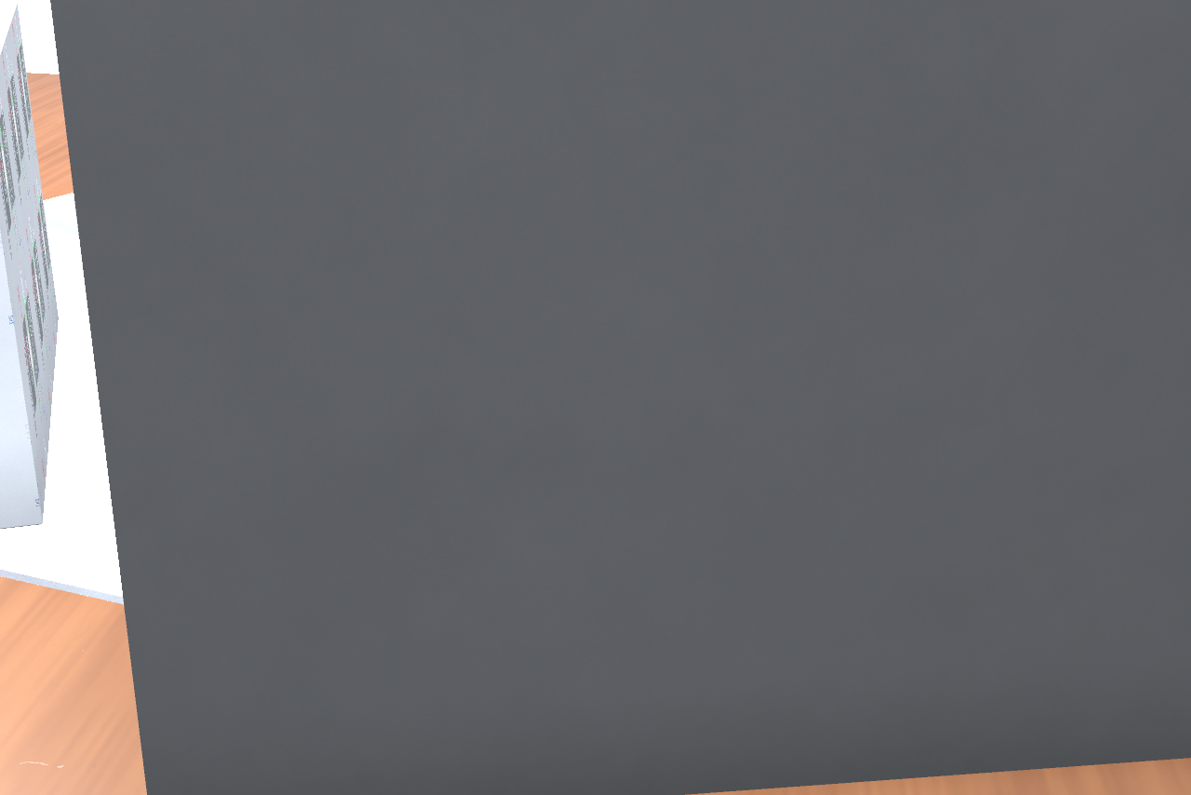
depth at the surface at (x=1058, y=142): 34 centimetres
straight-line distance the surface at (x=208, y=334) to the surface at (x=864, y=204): 15 centimetres
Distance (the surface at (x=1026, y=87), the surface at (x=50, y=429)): 43 centimetres
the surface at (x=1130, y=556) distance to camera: 39 centimetres
